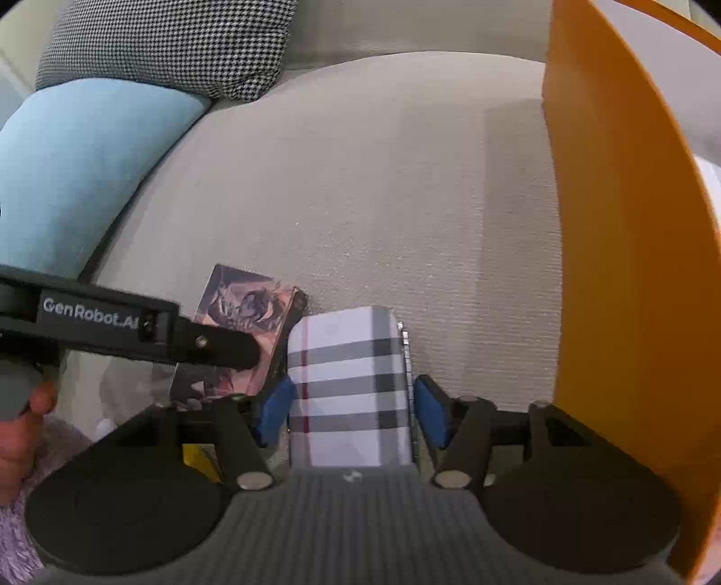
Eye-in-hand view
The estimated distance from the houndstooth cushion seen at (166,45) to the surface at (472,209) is 381 millimeters.
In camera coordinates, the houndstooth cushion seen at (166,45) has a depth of 251 millimeters.
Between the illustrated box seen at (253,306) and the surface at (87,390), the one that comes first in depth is the illustrated box seen at (253,306).
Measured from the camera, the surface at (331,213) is 202 millimeters away.
